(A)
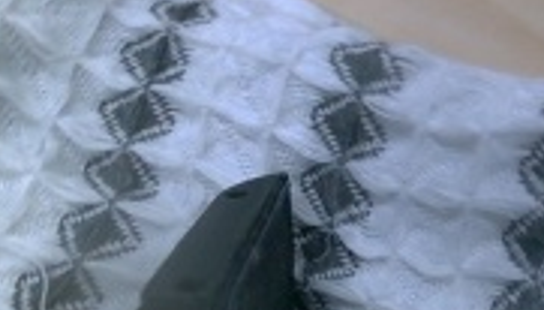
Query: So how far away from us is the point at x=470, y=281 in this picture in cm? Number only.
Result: 7.6
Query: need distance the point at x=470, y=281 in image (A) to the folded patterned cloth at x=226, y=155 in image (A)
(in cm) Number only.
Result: 3.8
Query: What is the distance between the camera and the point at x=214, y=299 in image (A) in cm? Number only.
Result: 6.7
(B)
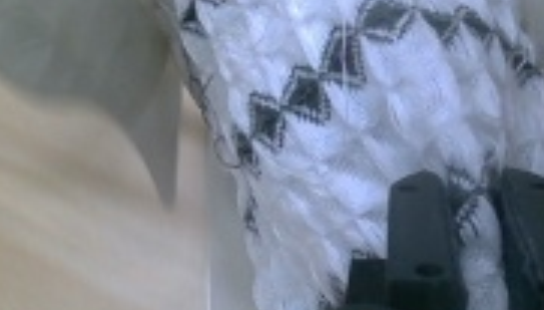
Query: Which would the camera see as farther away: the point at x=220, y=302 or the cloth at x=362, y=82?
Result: point at x=220, y=302
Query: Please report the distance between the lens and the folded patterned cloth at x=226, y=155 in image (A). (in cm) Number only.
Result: 9.5
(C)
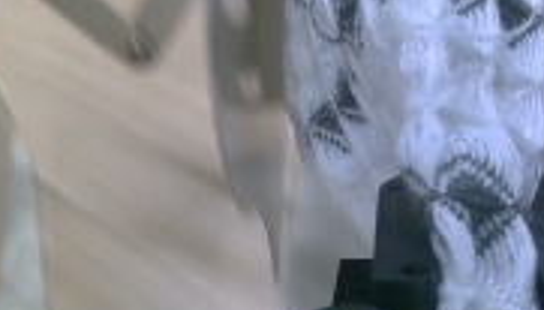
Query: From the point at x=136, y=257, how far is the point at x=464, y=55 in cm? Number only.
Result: 17.7
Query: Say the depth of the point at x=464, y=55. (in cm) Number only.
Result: 8.7
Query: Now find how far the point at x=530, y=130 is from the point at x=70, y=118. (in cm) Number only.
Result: 23.3
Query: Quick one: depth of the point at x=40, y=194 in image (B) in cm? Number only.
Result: 21.7
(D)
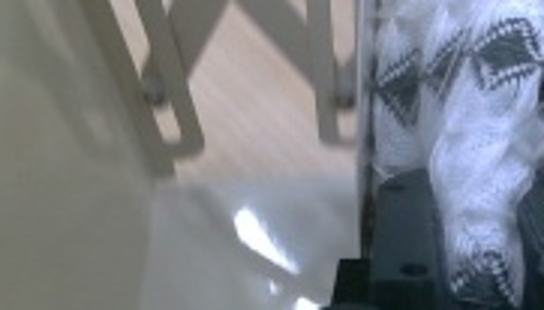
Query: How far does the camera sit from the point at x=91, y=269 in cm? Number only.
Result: 20.3
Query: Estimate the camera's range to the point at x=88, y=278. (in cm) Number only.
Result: 19.9
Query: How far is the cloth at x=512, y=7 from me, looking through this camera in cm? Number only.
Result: 9.1
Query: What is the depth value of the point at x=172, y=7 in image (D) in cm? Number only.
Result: 20.0
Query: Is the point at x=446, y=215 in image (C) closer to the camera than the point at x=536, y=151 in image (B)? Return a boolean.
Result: True
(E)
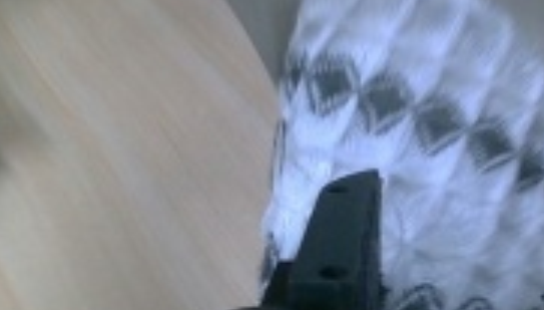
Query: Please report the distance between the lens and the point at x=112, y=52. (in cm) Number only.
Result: 23.5
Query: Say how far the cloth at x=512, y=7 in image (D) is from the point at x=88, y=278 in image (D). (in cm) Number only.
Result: 14.9
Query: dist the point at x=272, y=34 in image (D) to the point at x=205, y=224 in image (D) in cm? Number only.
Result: 7.8
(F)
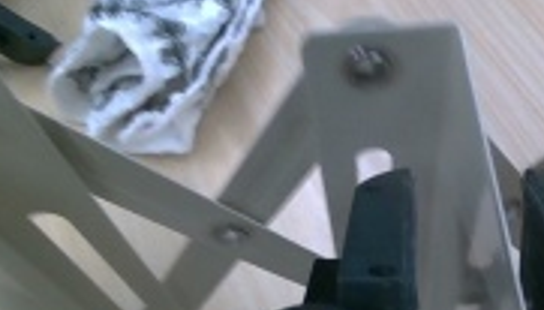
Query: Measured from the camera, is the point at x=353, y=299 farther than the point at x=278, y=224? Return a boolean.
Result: False
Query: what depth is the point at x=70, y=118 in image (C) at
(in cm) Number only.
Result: 28.8
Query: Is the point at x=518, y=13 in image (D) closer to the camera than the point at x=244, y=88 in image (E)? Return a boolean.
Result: True
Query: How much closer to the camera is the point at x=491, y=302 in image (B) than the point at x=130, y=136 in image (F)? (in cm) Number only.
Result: 17.6
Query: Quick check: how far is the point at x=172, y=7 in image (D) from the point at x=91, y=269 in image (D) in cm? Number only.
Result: 7.9
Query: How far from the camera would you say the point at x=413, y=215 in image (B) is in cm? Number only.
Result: 8.8
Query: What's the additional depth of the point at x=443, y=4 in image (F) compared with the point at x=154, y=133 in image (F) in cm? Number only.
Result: 4.2
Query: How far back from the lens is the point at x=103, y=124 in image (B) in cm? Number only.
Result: 23.0
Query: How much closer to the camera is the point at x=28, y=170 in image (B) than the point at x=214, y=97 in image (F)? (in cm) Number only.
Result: 7.5
